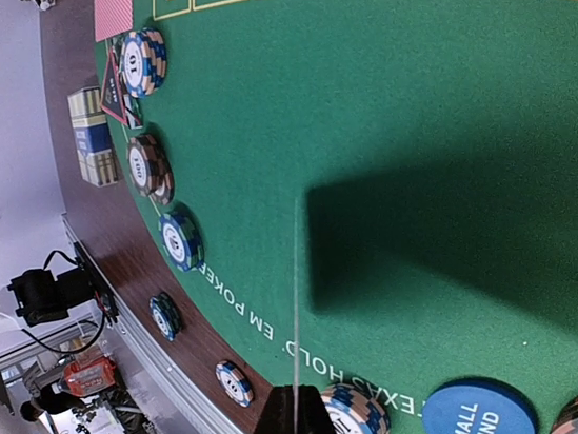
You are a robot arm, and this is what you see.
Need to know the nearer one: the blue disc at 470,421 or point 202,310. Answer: The blue disc at 470,421.
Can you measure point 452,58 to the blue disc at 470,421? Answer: Approx. 12.5 cm.
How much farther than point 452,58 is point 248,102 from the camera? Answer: Approx. 6.1 cm.
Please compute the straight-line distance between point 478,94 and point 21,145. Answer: Approx. 74.6 cm.
